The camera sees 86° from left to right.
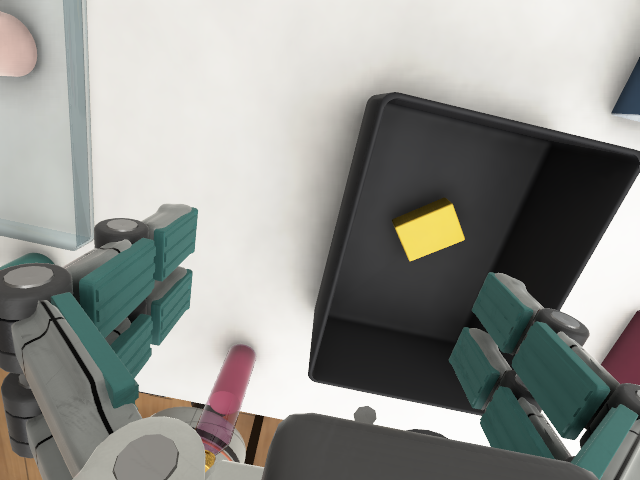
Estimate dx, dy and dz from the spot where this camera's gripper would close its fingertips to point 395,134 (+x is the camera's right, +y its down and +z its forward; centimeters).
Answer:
(8.1, -14.2, 24.6)

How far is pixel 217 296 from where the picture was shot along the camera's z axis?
492 mm

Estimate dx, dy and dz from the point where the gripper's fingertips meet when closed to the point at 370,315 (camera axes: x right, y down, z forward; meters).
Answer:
(0.066, 0.086, 0.339)

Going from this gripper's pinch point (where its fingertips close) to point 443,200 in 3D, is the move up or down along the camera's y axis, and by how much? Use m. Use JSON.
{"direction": "up", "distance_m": 0.068}

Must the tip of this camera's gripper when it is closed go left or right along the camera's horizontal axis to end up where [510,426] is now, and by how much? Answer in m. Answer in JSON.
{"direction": "right", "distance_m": 0.056}

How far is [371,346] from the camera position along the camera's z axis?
448 millimetres

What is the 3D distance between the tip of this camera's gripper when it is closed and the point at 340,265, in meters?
0.174

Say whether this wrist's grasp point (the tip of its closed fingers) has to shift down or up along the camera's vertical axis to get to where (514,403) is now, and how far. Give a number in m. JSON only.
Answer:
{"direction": "down", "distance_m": 0.033}

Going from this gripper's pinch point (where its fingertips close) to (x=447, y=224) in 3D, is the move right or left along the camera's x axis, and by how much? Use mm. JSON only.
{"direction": "right", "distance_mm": 143}

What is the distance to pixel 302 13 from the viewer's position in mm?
358

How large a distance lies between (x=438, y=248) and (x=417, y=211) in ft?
0.167

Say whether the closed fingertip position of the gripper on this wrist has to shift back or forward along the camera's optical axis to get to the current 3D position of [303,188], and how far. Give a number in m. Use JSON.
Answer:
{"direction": "forward", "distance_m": 0.280}

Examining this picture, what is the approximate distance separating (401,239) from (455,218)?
65mm

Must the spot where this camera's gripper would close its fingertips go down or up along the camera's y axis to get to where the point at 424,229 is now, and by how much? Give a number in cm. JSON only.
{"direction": "up", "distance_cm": 3.4}

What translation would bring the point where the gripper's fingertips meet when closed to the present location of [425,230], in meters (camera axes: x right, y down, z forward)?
(0.119, -0.033, 0.257)

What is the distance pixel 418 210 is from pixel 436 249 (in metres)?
0.052

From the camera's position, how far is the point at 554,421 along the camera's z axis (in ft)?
0.314

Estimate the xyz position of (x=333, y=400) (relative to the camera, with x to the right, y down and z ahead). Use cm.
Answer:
(2.2, 26.0, 55.7)

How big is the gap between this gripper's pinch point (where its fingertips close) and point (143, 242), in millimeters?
77

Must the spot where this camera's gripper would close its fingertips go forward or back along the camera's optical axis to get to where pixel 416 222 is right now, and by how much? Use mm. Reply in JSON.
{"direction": "forward", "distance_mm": 253}
